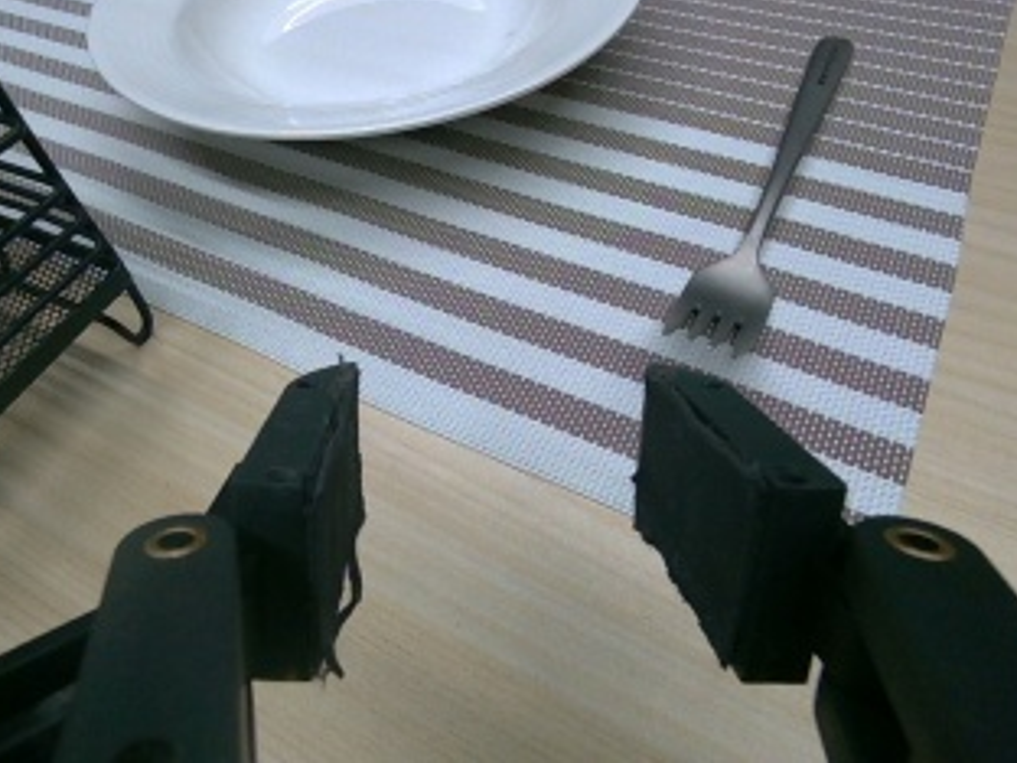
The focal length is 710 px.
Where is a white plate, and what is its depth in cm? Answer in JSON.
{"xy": [249, 57], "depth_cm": 29.1}
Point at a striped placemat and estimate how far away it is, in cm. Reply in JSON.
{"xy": [467, 252], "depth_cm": 22.3}
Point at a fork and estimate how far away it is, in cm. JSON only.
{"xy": [722, 311], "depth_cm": 19.6}
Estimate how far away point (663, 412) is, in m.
0.093
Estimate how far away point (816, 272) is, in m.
0.206
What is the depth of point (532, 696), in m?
0.146
